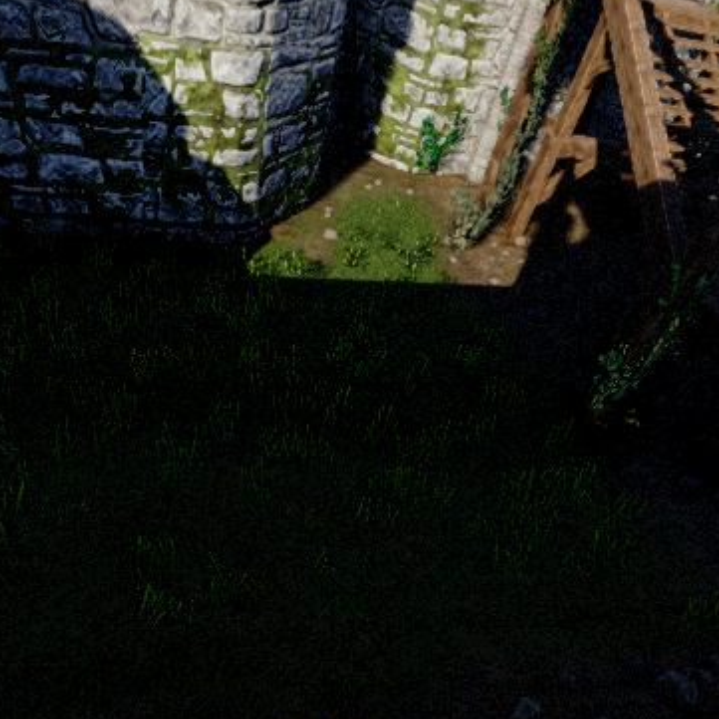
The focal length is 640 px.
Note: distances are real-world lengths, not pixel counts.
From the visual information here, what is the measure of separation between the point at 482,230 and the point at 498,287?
1.55 metres

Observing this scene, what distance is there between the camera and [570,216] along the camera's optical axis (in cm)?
1792

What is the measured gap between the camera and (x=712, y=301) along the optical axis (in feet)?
36.8

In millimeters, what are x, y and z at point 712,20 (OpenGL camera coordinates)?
(7101, 6667, -14444)

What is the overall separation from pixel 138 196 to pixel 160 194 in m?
0.42

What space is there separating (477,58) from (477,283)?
5987 millimetres

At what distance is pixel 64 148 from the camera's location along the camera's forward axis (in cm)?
1195

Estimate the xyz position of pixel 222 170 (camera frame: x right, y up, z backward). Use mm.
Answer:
(-2692, 3524, -12935)

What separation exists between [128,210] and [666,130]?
1032 centimetres

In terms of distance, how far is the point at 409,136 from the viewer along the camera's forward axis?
18123mm

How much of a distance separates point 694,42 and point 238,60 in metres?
8.99

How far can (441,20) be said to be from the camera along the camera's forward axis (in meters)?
16.5

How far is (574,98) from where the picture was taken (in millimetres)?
14746

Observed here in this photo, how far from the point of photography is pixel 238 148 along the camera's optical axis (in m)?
12.8

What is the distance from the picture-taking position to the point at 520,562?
7381mm

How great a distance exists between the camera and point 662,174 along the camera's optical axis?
12286 millimetres

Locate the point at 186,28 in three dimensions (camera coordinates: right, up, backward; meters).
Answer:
(-2.87, 5.27, -11.29)

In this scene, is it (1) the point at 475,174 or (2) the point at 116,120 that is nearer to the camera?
(2) the point at 116,120

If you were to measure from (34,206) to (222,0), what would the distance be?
5.00 meters
